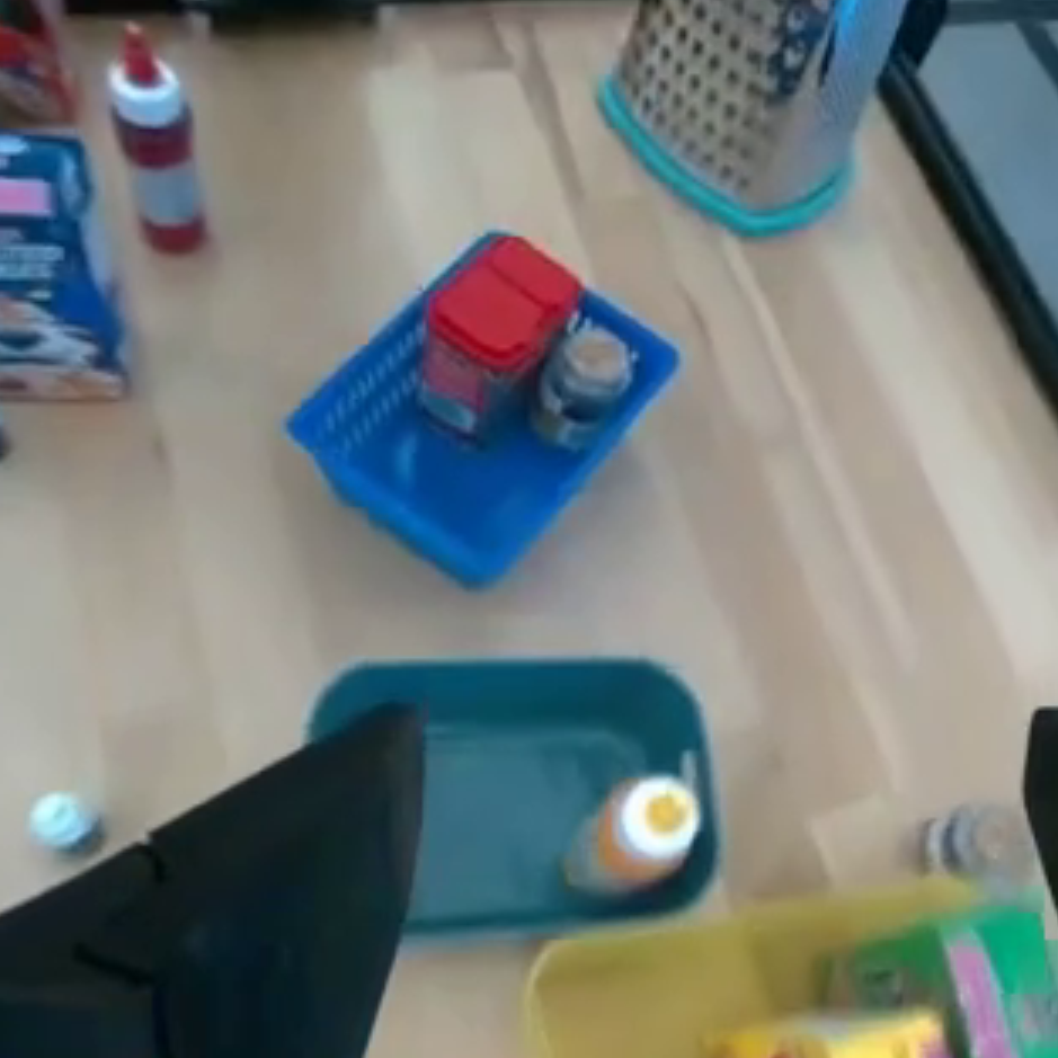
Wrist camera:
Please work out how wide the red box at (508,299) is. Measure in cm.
about 5.5 centimeters
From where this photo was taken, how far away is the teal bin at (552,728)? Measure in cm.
about 48.6 centimeters
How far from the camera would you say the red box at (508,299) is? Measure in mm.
about 482 millimeters
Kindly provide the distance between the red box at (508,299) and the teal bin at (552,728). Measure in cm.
about 18.9 centimeters
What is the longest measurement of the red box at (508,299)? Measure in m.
about 0.089 meters
